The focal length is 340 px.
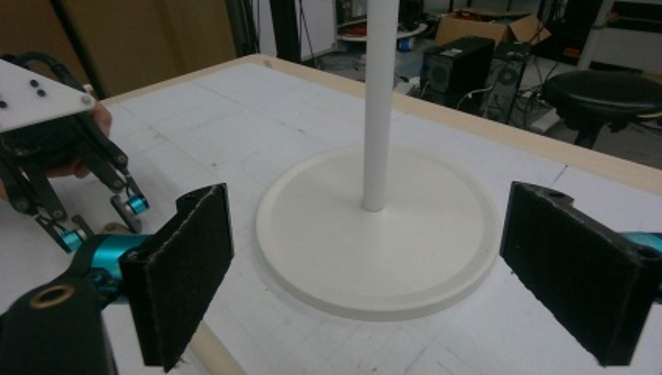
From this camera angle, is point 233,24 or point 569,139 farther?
point 233,24

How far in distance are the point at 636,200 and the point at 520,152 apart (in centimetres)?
10.8

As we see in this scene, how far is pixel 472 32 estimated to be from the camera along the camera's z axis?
2309 mm

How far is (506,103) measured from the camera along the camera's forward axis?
1.643 meters

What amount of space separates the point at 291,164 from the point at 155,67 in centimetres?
185.6

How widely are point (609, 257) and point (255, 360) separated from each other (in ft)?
0.650

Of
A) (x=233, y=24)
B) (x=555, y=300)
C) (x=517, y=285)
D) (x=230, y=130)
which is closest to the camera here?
(x=555, y=300)

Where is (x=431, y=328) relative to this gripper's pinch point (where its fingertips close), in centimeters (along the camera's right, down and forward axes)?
(5.6, 8.5, 10.5)

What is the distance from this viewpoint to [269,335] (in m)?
0.221

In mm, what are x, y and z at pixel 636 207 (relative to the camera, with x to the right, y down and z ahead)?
(265, 17, 293)

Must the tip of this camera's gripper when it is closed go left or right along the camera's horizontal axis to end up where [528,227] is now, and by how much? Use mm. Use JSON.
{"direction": "right", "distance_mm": 45}

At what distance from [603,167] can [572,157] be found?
0.029 meters

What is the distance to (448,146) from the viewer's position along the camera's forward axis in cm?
39.1

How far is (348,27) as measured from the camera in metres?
3.008

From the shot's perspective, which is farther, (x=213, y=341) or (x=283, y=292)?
(x=283, y=292)

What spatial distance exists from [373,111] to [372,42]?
46 mm

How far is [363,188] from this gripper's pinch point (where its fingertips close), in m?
0.178

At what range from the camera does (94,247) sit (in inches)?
2.91

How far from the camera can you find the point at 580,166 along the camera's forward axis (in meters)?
0.345

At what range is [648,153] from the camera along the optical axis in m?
1.575

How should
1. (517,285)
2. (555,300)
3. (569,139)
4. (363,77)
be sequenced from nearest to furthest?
(555,300) < (517,285) < (569,139) < (363,77)

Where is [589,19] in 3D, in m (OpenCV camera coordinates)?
(1.710, -1.107, 2.229)

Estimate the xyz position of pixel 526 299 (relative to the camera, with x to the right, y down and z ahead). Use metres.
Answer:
(0.133, 0.076, 0.229)

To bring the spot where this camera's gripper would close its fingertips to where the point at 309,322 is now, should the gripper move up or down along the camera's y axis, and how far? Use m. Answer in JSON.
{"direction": "down", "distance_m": 0.084}

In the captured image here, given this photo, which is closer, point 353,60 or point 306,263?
point 306,263

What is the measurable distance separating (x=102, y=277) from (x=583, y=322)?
102 millimetres

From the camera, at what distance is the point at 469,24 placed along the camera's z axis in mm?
2305
